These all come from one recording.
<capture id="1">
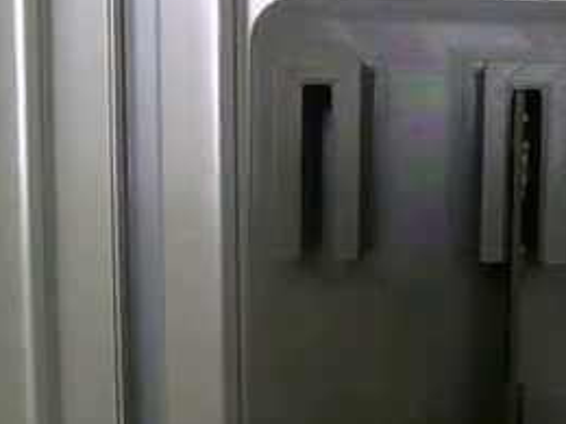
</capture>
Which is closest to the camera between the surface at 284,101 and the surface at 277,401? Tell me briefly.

The surface at 284,101 is closest.

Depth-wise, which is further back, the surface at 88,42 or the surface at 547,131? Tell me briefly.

I'd go with the surface at 88,42.

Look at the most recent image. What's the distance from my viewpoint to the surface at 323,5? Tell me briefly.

It's roughly 6.7in from the lens.

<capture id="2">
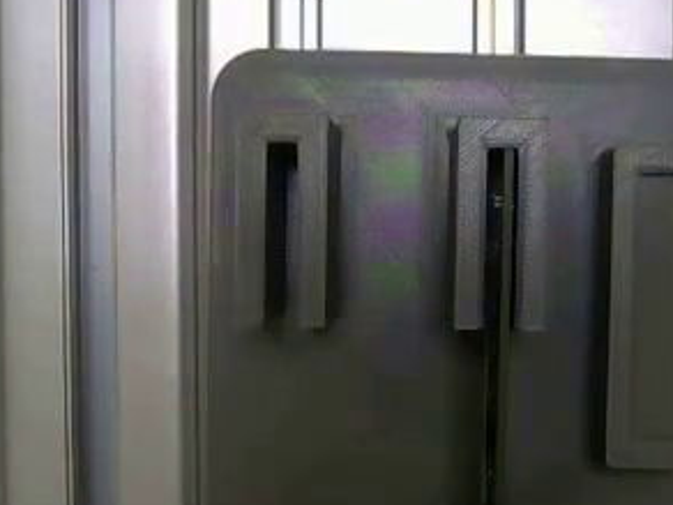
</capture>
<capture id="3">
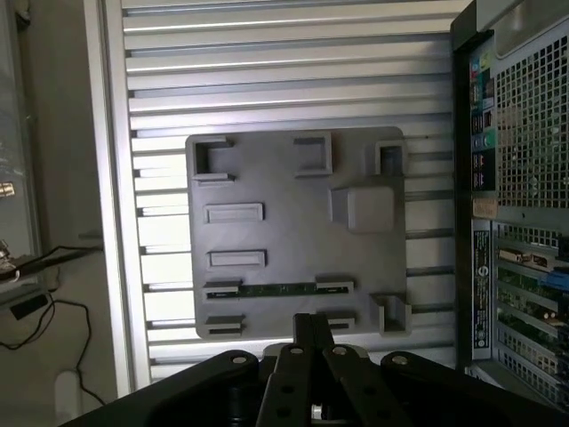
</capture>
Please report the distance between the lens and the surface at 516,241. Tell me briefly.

The depth is 11.4in.

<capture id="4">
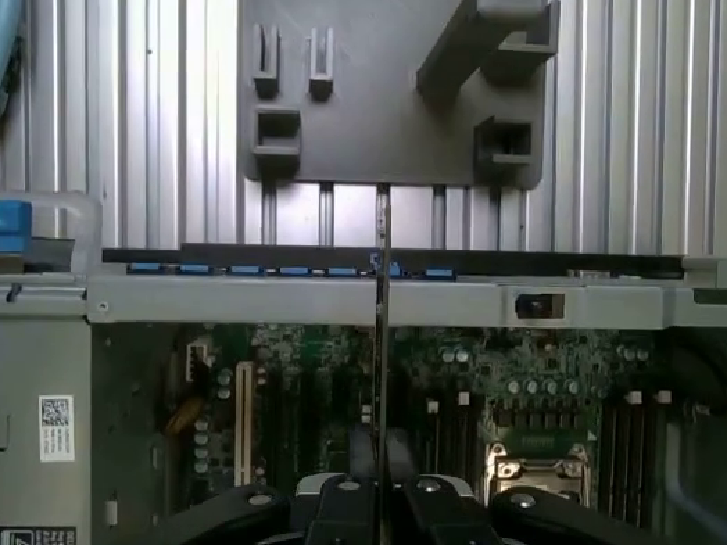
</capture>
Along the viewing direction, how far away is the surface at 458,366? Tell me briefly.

That's 14.5in.

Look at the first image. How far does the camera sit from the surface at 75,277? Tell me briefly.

7.4in, roughly.

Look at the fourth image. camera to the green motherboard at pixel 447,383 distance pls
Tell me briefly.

Its depth is about 14.4in.

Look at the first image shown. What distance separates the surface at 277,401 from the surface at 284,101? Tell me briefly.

It's about 2.5in.

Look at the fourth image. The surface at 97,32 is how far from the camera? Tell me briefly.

Somewhere near 14.0in.

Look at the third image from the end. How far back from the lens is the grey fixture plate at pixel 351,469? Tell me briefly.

6.8in from the camera.

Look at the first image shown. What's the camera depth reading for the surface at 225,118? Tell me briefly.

It's roughly 7.1in from the lens.

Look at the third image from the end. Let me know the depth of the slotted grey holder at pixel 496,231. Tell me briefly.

It's roughly 5.9in from the lens.

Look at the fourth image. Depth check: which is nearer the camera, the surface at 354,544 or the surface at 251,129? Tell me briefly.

The surface at 354,544 is nearer the lens.

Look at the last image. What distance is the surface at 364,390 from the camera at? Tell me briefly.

The camera is 14.2in from the surface at 364,390.

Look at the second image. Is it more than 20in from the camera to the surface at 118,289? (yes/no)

no

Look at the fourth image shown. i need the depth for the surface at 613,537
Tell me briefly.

The camera is 3.6in from the surface at 613,537.

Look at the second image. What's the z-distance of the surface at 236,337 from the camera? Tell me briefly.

I'd estimate 6.8in.

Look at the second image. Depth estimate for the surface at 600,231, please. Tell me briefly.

Around 6.5in.

